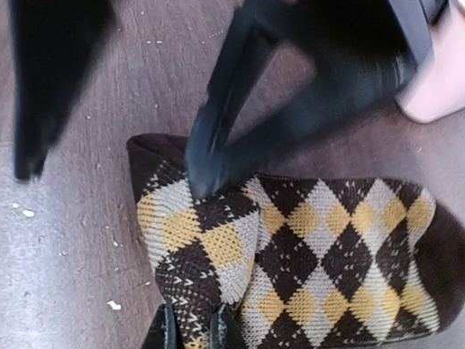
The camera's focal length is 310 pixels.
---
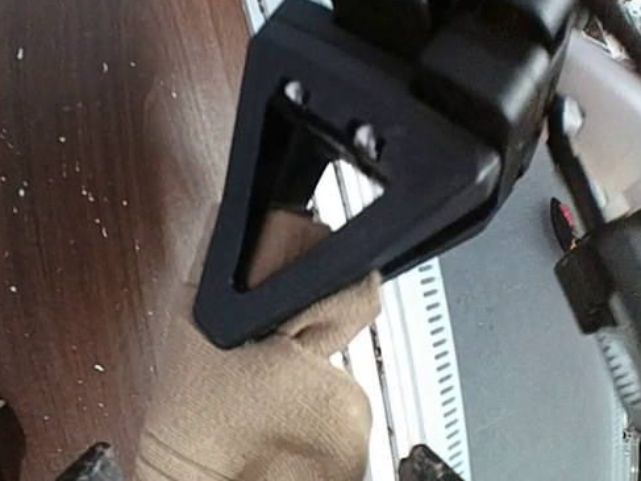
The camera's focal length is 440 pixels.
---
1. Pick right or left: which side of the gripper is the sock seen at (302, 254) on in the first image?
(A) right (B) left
A
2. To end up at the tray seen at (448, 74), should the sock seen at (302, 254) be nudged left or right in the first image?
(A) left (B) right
B
